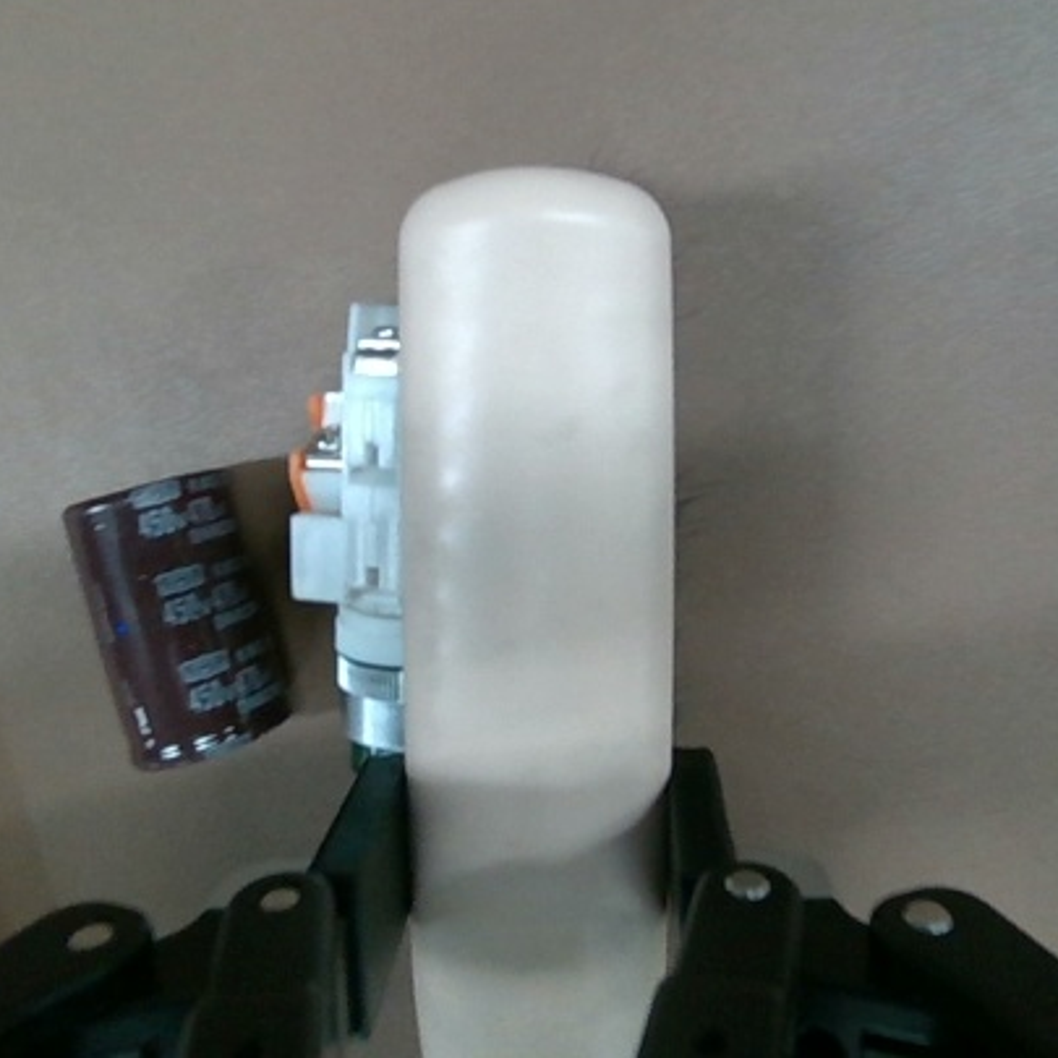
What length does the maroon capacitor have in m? 0.050 metres.
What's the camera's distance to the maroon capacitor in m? 0.179 metres.
